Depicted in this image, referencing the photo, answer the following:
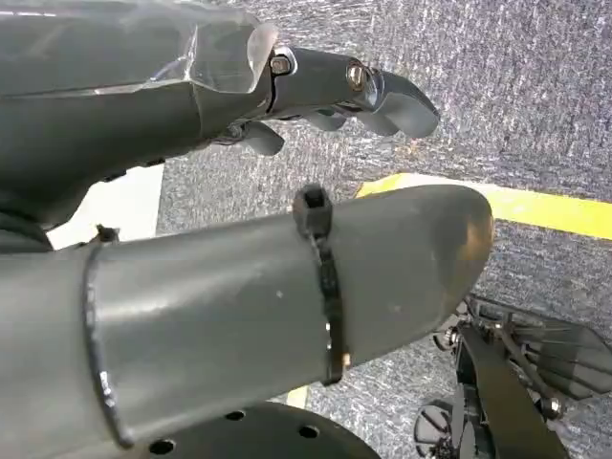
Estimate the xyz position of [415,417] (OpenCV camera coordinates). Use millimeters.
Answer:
(179, 307, 653)

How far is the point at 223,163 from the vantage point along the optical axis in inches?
37.84

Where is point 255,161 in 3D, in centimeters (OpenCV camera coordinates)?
(-10.6, -14.6, 88.9)

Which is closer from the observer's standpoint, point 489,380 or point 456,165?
point 489,380

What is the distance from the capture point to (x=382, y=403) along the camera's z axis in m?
0.696

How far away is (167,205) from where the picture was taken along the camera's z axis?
1123mm

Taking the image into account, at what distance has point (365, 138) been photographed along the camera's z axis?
0.701 m

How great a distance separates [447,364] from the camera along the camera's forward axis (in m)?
0.616

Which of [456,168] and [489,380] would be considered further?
[456,168]

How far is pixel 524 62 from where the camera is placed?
1.736ft

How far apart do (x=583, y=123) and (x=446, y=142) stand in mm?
181

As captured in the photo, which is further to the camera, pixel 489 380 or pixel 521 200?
pixel 521 200

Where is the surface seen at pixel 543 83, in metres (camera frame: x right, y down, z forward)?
(0.311, -0.191, 0.514)

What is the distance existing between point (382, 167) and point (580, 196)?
29.4 cm

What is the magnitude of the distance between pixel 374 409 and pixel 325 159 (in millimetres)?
457

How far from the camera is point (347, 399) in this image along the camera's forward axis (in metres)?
0.745

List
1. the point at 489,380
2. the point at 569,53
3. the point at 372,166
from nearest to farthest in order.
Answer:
1. the point at 489,380
2. the point at 569,53
3. the point at 372,166

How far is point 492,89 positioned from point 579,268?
26.8cm

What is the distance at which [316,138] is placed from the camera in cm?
77.5

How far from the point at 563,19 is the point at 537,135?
0.147 metres

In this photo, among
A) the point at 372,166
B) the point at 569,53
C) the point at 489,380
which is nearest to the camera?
the point at 489,380

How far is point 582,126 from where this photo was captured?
484 mm

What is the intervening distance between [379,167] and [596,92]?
0.319 meters
